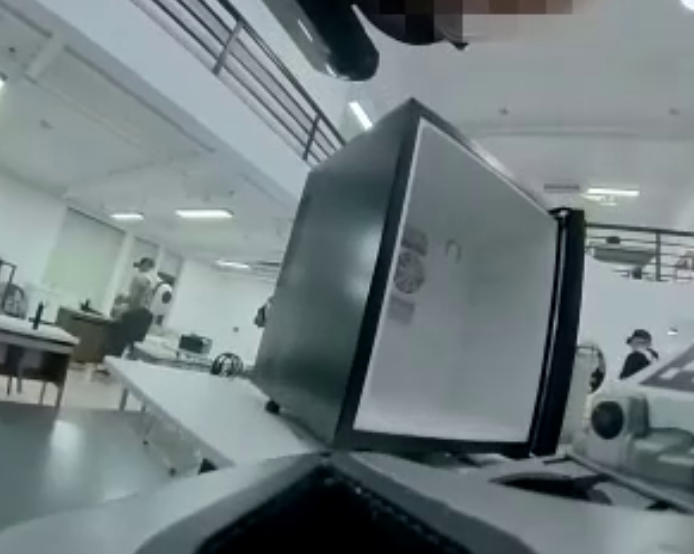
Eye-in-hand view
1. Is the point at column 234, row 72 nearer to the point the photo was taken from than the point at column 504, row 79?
yes
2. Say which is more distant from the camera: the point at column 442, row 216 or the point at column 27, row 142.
the point at column 27, row 142
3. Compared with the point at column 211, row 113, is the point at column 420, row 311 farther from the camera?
no
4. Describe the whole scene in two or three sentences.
A dark mini fridge with an empty white interior stands on a white table in a large, bright room, and the view is tilted. Behind it are more tables, a few people and lights on the ceiling. Railings run along an upper level.
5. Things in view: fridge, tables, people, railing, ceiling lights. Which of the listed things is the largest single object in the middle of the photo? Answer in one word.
Fridge
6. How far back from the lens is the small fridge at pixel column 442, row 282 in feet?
2.6 feet
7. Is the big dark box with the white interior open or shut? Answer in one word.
Open
